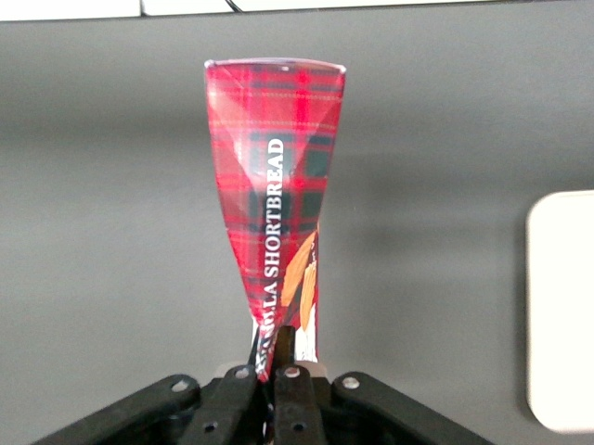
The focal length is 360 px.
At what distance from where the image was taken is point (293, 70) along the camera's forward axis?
0.096 metres

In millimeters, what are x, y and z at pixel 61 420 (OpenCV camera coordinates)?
(-276, 224, 416)

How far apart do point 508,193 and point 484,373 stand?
20.3cm

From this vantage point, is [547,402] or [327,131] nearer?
[327,131]

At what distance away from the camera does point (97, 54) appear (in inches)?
14.97

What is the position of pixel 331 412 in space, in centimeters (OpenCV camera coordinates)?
(1.0, 5.5, 10.6)

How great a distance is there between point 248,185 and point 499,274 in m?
0.380

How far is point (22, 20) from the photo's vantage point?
0.380m

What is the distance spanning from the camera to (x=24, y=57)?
382mm

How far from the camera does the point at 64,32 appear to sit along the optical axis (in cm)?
37.9

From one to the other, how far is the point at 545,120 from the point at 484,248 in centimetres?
14.9

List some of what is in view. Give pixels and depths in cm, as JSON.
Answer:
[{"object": "tray", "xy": [561, 311], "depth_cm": 39.3}, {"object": "box", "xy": [276, 195], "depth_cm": 10.1}]

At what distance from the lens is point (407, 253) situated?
393 millimetres

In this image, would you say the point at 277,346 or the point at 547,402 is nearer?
the point at 277,346

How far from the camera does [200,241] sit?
395 millimetres

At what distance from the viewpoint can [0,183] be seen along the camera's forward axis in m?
0.393

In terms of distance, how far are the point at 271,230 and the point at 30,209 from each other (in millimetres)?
411

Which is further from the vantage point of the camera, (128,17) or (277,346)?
(128,17)
